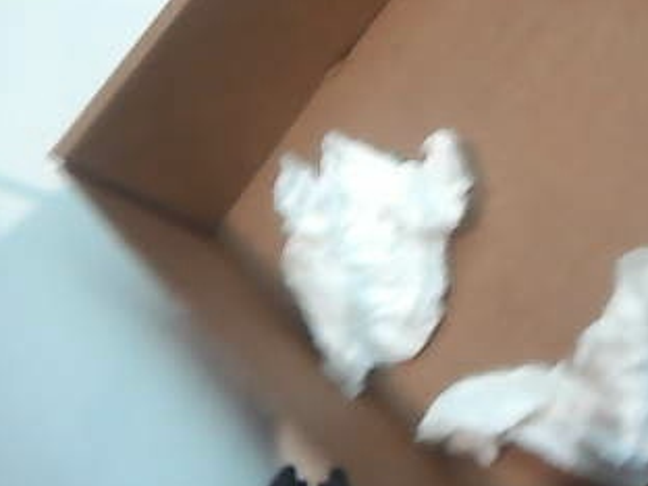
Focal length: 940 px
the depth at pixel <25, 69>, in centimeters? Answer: 38.2 cm from the camera.
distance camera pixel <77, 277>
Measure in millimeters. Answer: I'd estimate 327 mm.
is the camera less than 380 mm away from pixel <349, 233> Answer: yes
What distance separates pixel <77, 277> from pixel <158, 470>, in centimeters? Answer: My estimate is 7.8 cm.
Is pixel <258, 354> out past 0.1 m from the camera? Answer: yes
